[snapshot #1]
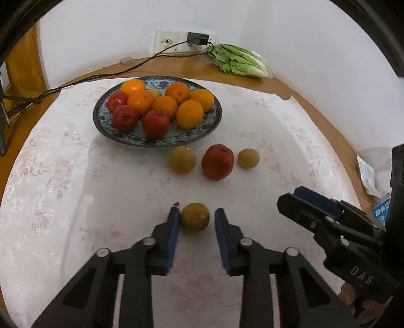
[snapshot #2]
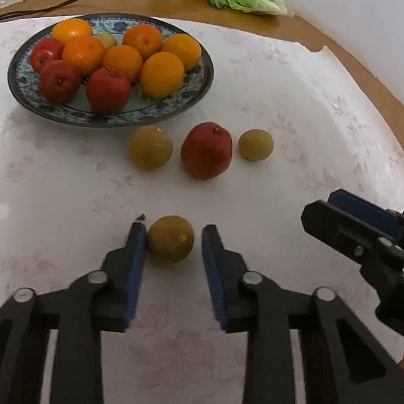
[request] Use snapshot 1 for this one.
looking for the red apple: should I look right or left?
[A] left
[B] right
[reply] A
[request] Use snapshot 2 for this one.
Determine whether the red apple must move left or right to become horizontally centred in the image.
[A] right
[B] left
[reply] A
